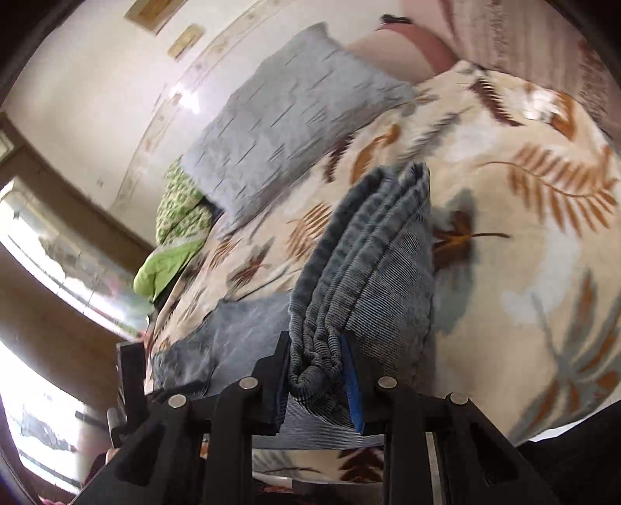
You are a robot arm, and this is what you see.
Work out how far the pants seen at x=372, y=253 is from the pillow seen at x=287, y=116. In mm, please. Number only. 524
Can you tell if the pillow seen at x=287, y=116 is closer to the camera than the pants seen at x=372, y=253? Nope
Is it the case that the surface at x=457, y=333 is closer to the camera than the surface at x=483, y=176? Yep
Tell me which of the surface at x=271, y=274 and the surface at x=285, y=174 sits nearer to the lens. surface at x=271, y=274
Estimate the distance between the camera and the surface at x=466, y=368. In mm, please. Number only. 133
Say the depth of the surface at x=430, y=163. In mm, please. Number only. 272
What's the distance from my viewpoint to the surface at x=377, y=418? In mm, please. Number only. 63
